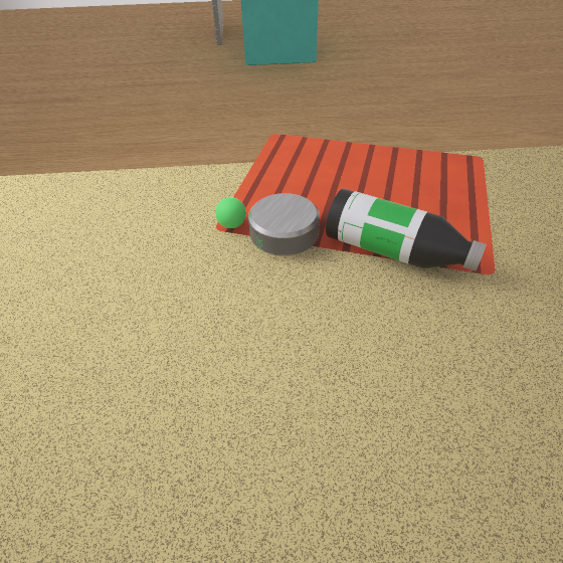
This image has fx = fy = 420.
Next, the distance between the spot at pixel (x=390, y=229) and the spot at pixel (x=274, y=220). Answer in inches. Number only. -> 5
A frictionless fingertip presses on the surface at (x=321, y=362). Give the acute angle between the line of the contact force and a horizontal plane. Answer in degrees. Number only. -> 90
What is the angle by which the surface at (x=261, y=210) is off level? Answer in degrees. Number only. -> 0
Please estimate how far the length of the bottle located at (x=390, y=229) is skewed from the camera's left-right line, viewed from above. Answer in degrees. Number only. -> 29
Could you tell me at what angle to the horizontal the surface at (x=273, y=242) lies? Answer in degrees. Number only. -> 90
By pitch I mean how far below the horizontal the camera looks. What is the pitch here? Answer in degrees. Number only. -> 46
